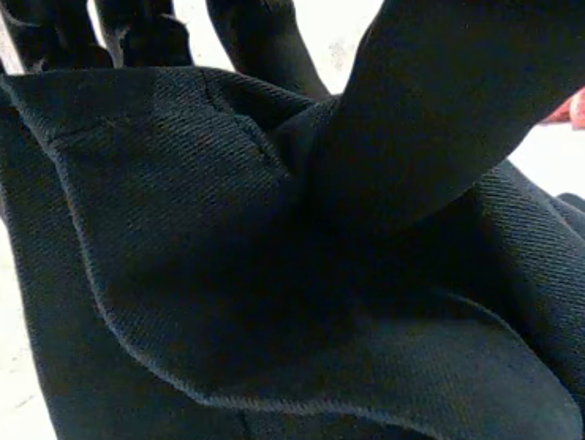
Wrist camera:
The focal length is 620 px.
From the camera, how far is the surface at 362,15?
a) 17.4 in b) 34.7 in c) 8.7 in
b
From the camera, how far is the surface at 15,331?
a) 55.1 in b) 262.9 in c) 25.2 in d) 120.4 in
c
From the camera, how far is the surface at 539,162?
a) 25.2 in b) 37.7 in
a
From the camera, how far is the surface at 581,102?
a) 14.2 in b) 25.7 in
b
